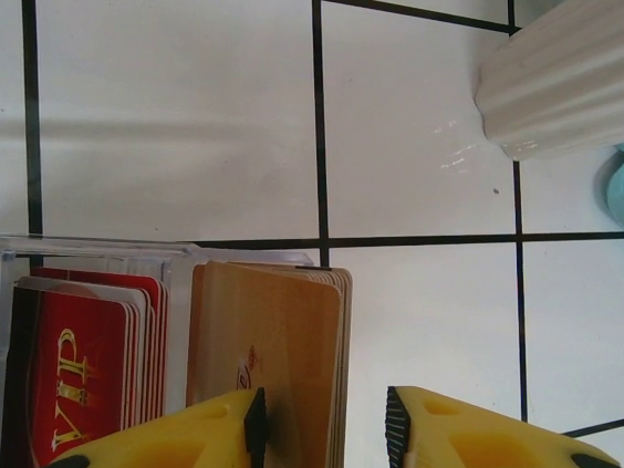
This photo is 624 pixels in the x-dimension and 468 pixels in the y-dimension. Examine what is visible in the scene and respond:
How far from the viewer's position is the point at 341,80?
7.07 inches

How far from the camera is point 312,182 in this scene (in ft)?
0.570

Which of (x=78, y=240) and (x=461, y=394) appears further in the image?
(x=461, y=394)

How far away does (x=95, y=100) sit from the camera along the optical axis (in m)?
0.149

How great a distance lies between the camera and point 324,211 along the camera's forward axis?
175 millimetres

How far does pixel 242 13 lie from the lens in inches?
6.59

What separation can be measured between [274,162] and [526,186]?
0.409ft

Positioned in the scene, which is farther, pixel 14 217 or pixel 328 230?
pixel 328 230

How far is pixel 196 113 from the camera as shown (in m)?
0.160

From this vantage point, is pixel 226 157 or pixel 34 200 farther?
pixel 226 157

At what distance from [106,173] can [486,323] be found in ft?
0.557

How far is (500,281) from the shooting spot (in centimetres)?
20.3

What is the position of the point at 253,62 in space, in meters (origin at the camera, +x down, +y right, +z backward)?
(-0.065, -0.022, -0.168)

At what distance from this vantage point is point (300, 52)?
0.174m

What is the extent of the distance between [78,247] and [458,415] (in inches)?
5.03

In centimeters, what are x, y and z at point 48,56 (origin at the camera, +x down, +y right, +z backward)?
(-5.8, -8.6, -14.5)

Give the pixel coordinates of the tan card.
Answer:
[273,346]

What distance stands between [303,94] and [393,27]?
0.173 ft
